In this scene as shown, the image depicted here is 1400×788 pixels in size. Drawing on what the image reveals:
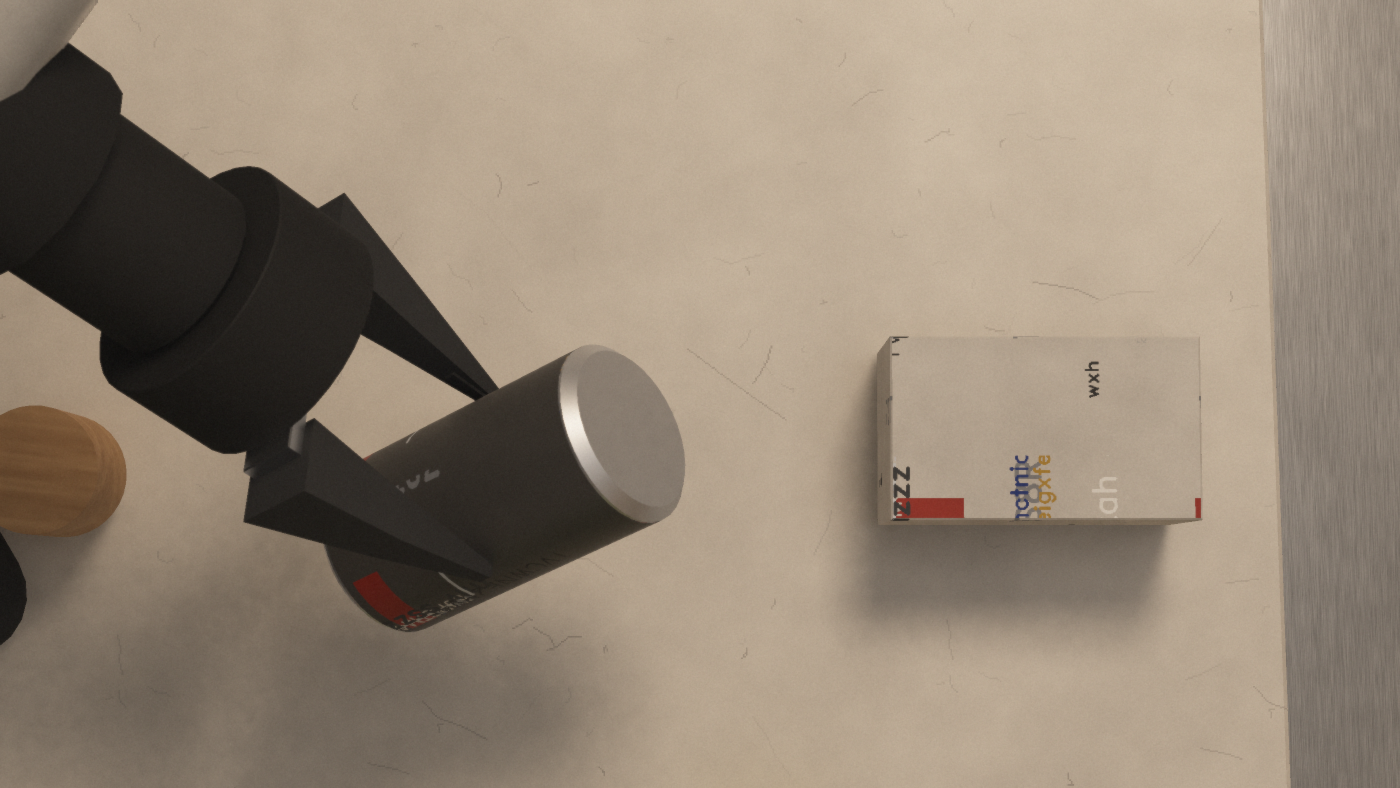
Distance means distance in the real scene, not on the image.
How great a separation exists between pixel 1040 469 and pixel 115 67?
16.49 inches

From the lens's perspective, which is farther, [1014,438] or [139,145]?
[1014,438]

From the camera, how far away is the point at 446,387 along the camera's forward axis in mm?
1041

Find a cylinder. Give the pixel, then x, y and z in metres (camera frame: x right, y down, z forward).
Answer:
(57, 472), at (-0.253, 0.031, 0.989)

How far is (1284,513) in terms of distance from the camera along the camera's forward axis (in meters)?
1.80

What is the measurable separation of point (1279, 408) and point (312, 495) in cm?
114.9

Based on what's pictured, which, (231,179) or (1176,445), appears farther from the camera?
(1176,445)

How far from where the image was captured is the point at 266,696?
1.03 m

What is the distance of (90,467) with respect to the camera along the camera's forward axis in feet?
3.24

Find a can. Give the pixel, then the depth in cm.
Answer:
(525, 483), 85.0 cm

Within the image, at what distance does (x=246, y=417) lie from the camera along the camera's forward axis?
2.604ft

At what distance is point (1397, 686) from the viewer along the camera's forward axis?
1791mm

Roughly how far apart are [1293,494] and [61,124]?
4.071ft

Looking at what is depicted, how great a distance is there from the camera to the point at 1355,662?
1792mm

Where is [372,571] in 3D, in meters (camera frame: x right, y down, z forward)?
(-0.116, 0.063, 0.888)

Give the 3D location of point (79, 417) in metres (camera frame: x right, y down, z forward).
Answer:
(-0.250, 0.009, 1.012)

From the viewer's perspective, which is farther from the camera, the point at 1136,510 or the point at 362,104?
the point at 362,104

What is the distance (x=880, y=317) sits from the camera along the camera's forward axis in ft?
3.42

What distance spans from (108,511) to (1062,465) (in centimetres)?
38.6
